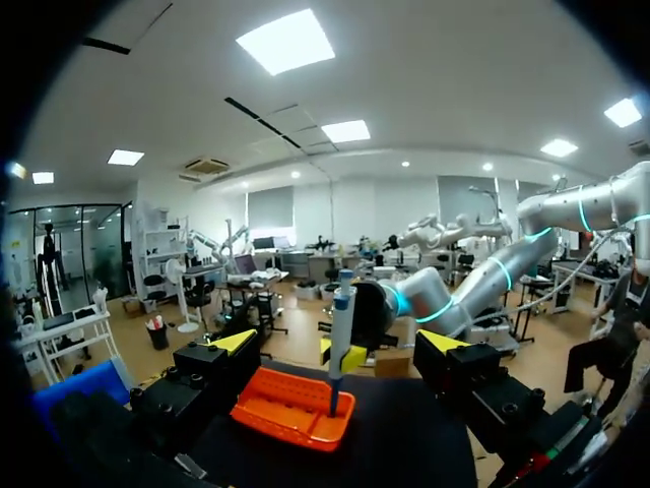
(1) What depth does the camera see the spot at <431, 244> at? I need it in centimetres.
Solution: 148.9 cm, roughly.
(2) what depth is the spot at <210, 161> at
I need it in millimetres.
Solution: Close to 3073 mm.
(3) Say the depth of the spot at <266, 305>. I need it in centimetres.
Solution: Around 270.2 cm.
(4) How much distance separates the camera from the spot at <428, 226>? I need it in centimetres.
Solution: About 236.1 cm from the camera.
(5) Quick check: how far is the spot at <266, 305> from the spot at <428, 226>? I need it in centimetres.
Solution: Approximately 226.2 cm.
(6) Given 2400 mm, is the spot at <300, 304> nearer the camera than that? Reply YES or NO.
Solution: NO.
